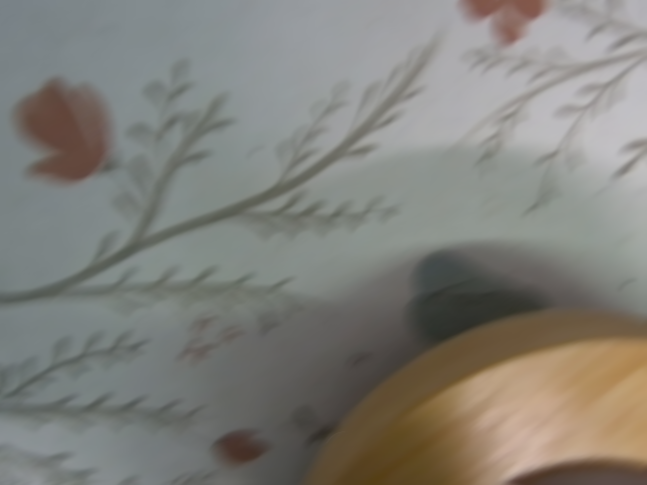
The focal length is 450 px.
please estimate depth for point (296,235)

0.089 meters.

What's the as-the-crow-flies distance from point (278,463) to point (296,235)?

Straight line: 0.047 meters.

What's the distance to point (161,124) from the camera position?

Its depth is about 0.085 meters.

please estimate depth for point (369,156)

0.086 meters.

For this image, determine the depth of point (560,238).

I'd estimate 0.090 meters.

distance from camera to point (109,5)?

Estimated at 0.081 meters.

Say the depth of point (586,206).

It's 0.089 meters away.

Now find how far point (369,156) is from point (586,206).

Close to 0.046 meters.

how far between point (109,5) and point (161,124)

I get 0.019 meters.

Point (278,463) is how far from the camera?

I'd say 0.097 meters.

